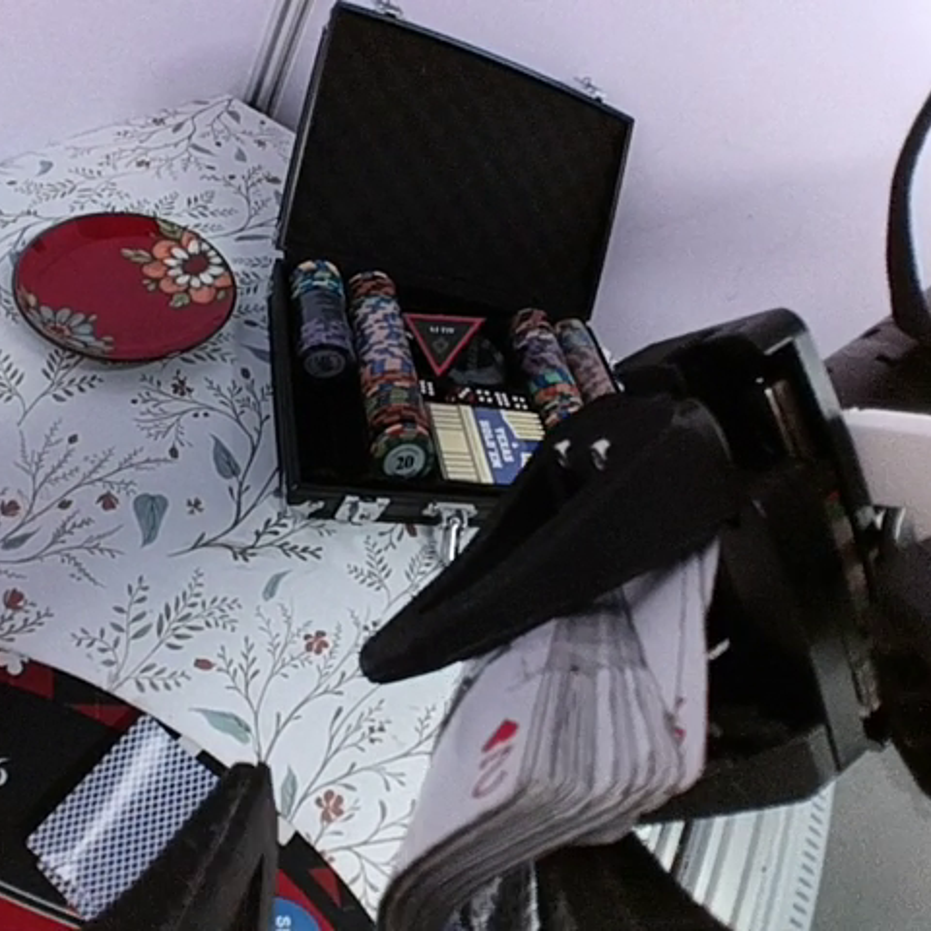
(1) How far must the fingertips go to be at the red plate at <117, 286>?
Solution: 42.1 cm in a straight line.
